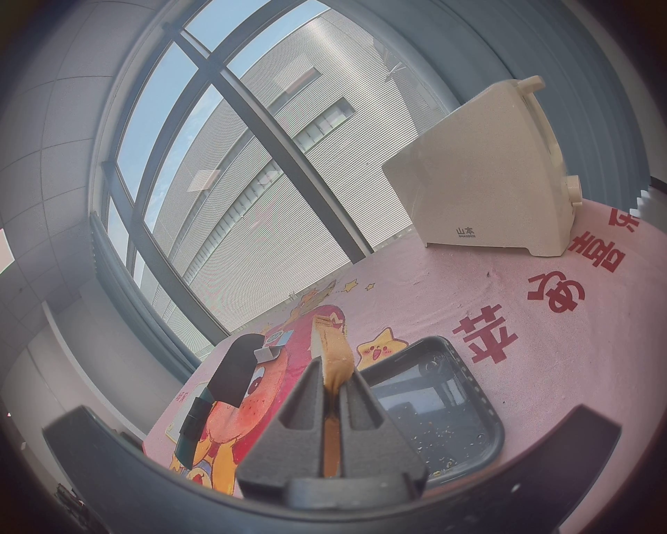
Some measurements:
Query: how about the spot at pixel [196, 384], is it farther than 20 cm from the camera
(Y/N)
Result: Y
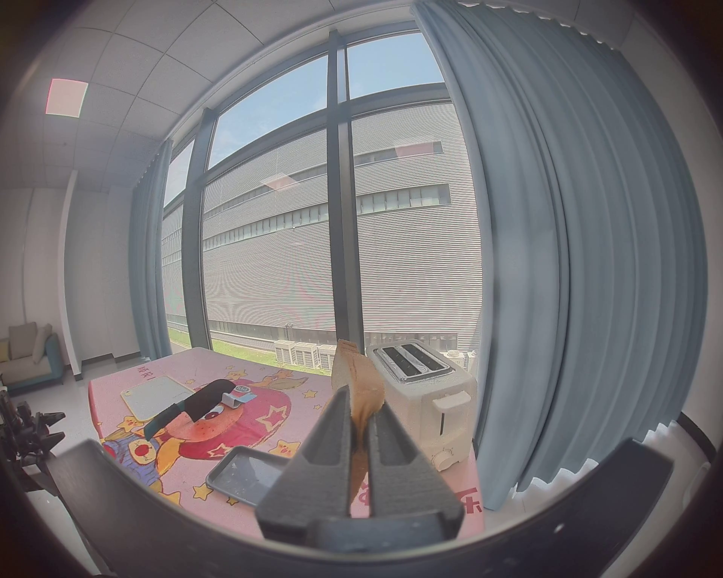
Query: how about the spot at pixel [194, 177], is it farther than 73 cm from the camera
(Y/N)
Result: Y
